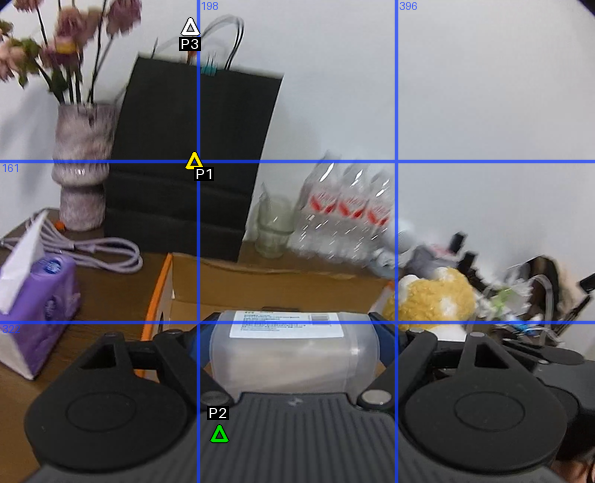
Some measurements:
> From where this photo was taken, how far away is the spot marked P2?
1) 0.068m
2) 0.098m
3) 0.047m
3
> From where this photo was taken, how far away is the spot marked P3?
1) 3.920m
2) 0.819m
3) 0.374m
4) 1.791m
3
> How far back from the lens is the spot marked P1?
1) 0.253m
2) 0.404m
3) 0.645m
2
